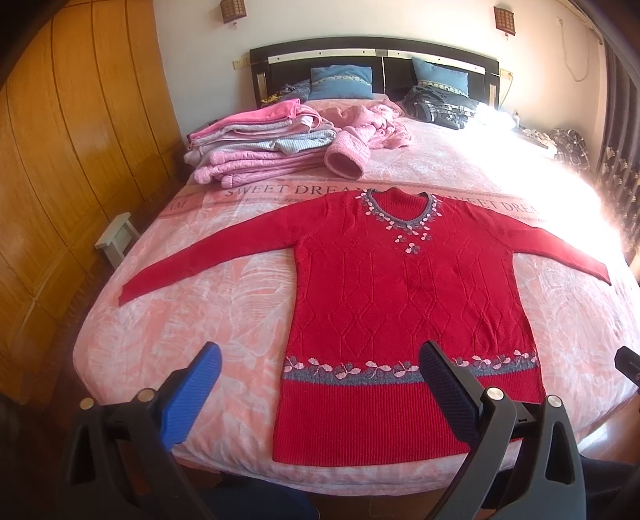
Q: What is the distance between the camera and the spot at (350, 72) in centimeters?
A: 124.2
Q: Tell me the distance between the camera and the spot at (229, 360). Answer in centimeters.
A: 32.1
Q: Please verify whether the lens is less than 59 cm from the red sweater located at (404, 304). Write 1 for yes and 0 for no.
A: 1
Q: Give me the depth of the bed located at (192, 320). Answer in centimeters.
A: 37.1
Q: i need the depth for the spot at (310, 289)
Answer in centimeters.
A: 39.2
